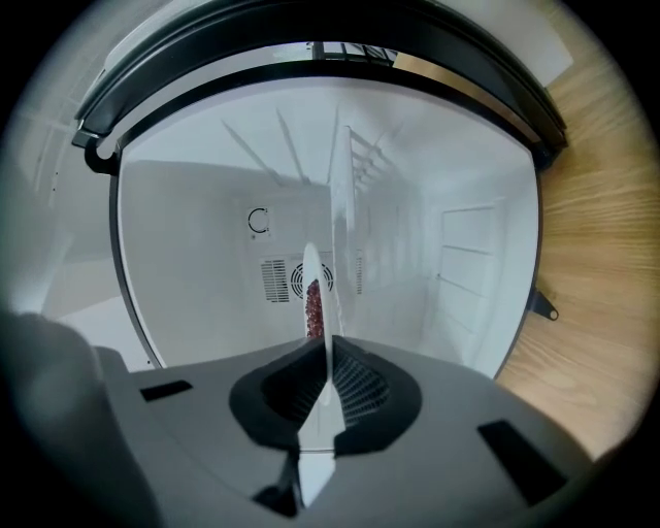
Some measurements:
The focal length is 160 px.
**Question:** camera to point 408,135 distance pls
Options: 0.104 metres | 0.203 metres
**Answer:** 0.104 metres

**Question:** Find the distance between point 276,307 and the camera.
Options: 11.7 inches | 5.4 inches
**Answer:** 11.7 inches

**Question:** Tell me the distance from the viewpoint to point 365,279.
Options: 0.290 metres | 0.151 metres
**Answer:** 0.290 metres

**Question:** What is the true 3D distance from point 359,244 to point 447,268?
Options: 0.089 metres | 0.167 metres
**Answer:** 0.167 metres

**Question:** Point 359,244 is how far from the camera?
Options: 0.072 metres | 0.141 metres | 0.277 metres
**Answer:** 0.277 metres

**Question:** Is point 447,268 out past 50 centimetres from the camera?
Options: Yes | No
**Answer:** No

